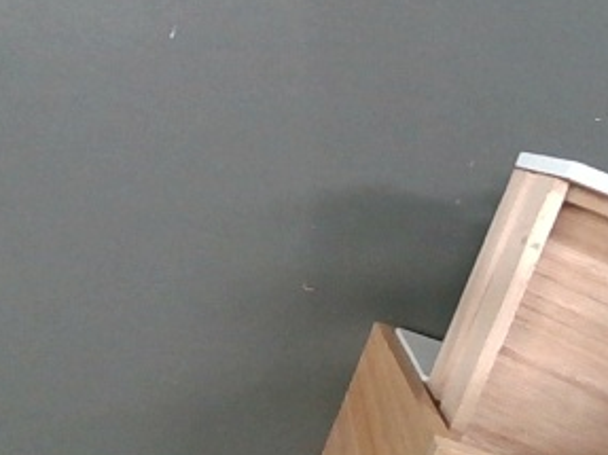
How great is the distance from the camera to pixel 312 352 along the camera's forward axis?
0.613 metres

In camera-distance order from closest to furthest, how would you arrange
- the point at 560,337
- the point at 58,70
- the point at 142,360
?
the point at 560,337, the point at 58,70, the point at 142,360

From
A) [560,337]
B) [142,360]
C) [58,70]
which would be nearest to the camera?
[560,337]

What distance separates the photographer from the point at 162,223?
0.588 meters

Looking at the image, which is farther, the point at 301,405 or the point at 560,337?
the point at 301,405

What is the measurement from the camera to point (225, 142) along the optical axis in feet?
1.904

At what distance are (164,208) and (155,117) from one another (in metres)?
0.065

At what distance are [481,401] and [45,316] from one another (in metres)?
0.314

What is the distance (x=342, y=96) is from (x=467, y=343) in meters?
0.206

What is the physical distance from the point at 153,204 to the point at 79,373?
0.460 feet

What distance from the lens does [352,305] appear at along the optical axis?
60.9 cm

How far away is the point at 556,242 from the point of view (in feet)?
1.582

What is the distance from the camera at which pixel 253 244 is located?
1.953 ft

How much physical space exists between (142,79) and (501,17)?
0.831 feet

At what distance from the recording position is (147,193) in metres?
0.584

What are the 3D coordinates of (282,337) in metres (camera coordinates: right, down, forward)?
(-0.016, 0.081, 0.610)

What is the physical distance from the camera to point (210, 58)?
56.9cm

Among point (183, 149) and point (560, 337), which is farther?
point (183, 149)

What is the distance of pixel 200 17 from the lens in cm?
56.3

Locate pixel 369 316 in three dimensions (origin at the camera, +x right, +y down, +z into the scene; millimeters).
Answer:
(48, 66, 611)

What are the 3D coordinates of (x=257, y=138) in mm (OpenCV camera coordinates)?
(-34, -63, 581)

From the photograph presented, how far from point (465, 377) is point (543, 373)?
76 millimetres
